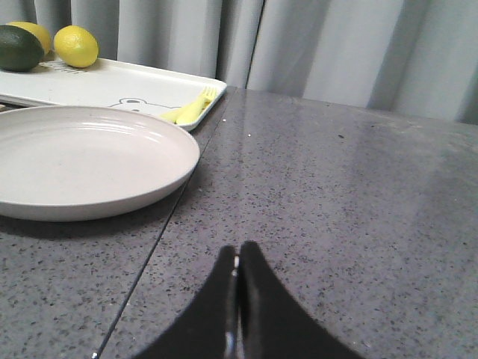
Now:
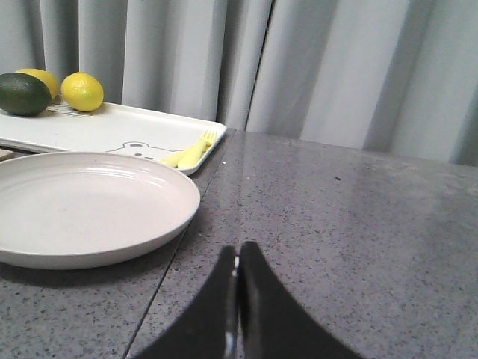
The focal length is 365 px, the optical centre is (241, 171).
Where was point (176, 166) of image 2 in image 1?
[175, 122]
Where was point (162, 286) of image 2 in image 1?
[162, 239]
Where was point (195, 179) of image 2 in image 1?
[195, 135]
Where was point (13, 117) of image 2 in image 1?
[4, 72]
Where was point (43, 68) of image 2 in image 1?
[34, 22]
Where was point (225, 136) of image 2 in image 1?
[225, 93]
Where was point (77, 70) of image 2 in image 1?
[70, 24]
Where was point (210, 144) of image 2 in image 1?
[210, 101]
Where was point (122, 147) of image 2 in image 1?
[119, 103]
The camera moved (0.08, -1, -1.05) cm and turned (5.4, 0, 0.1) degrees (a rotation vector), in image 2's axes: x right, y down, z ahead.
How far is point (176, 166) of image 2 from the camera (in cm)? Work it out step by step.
Match in image 1: (175, 122)
Lens distortion: small
With the camera's turn undone = (175, 122) rotated by (-5.4, 0, -0.1) degrees = (175, 157)
Disparity in y = 157 - 166 = -9 px, too small to triangulate
Depth ≈ 45.9 cm
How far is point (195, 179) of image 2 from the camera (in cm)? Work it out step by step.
Match in image 1: (195, 135)
Lens distortion: small
With the camera's turn undone = (195, 135) rotated by (-5.4, 0, -0.1) degrees = (195, 170)
Disparity in y = 170 - 179 = -9 px, too small to triangulate
Depth ≈ 44.1 cm
